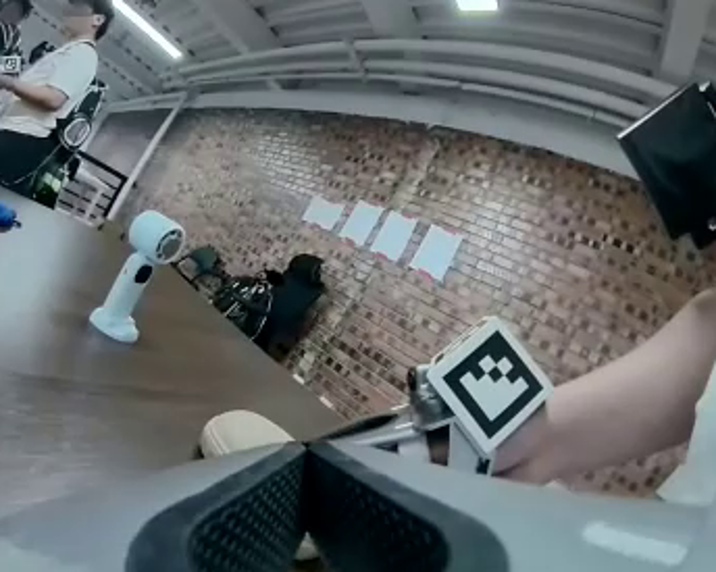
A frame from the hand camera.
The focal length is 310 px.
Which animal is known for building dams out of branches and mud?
The beaver

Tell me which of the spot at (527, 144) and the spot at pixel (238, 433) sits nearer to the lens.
spot at pixel (238, 433)

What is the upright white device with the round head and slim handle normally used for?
Blowing air to cool someone

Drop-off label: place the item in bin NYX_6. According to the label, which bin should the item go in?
The item should go in bin NYX_6.

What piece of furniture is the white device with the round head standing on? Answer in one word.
Table

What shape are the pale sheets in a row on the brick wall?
The sheets are rectangular.

